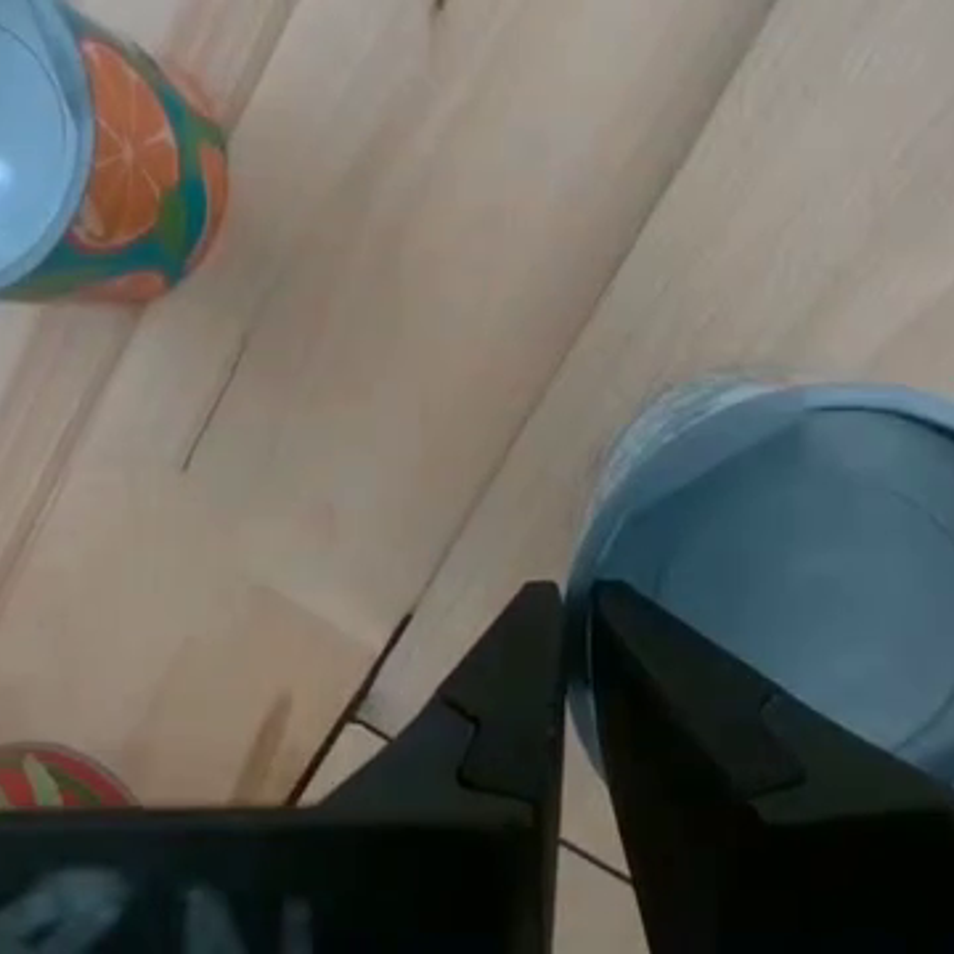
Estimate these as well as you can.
What distance is the can located at (851,597) from the camera at?
I'd estimate 4.4 in.
Which way, and how far, should the hand shift sideways to be centered on the can located at (851,597)?
1.4 in right, approximately.
